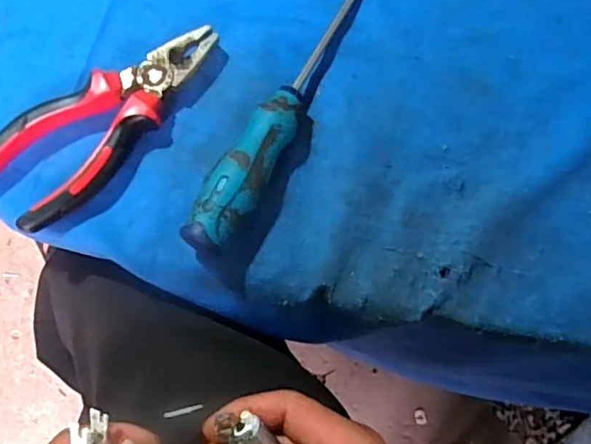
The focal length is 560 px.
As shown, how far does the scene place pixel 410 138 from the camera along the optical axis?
35.0 centimetres

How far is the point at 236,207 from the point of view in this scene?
0.299 m

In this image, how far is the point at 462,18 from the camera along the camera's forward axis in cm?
37.6

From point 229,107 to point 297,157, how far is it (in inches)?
2.05

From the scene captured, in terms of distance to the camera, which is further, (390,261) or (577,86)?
(577,86)

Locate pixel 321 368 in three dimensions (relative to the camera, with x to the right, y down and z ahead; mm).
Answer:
(42, 238, 932)

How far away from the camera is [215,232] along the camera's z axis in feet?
0.970

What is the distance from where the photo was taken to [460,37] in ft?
1.225

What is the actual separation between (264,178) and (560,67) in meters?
0.213

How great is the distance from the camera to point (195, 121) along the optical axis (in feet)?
1.109

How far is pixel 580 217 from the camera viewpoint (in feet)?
1.135

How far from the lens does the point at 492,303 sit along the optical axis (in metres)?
0.329

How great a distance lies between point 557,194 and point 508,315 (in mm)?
80

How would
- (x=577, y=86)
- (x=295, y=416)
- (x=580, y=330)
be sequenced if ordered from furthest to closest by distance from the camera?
(x=577, y=86)
(x=580, y=330)
(x=295, y=416)

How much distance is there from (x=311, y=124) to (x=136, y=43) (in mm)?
122

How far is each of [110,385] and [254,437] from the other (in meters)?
0.107

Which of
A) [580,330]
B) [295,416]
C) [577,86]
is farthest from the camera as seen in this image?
[577,86]

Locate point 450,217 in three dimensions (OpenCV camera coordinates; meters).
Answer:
(0.091, -0.003, 0.339)

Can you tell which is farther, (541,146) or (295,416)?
(541,146)

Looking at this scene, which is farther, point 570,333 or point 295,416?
point 570,333

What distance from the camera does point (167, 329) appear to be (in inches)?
13.25

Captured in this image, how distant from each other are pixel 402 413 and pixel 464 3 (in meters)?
0.718

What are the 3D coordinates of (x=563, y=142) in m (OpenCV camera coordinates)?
(0.164, -0.050, 0.357)
